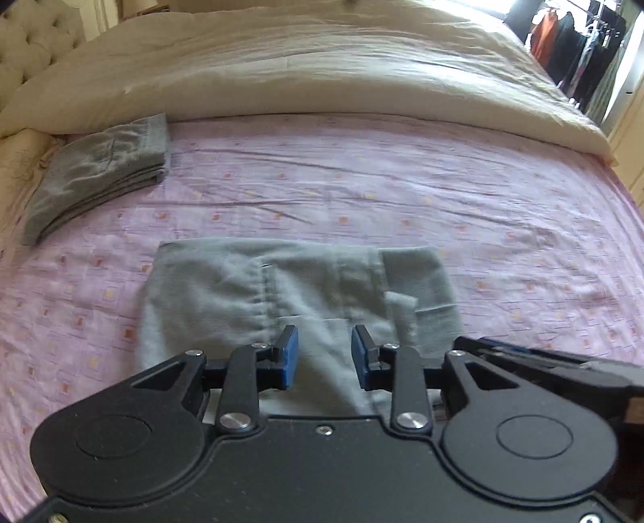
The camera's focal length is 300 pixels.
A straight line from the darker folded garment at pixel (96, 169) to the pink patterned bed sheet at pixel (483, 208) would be 61.0 cm long.
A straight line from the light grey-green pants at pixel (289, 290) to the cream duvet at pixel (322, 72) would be 45.6 cm long.
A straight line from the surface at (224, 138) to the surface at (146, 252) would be 25.0 cm long.
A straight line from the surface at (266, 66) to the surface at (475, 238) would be 51.0 cm long.
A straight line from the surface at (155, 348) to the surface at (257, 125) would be 41.5 cm long.
